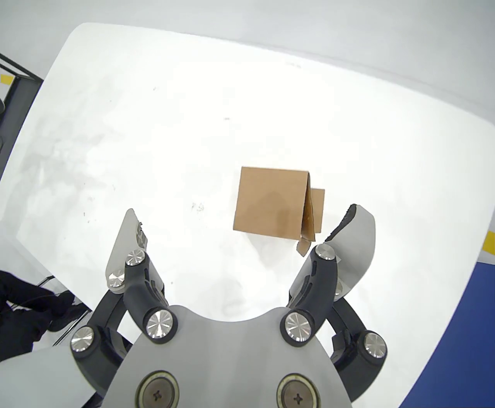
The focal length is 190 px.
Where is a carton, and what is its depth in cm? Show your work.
Location: (271, 201)
Edge pixels: (275, 236), (285, 169)
Span in the image = sqrt((285 - 275)**2 + (236 - 169)**2) = 68 px
Real span ~ 7.9 cm
Depth = focal length * real span / span in the image = 190 * 7.9 / 68 = 22.1 cm
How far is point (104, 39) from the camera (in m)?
0.43
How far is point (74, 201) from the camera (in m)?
0.39
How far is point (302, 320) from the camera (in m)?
0.06
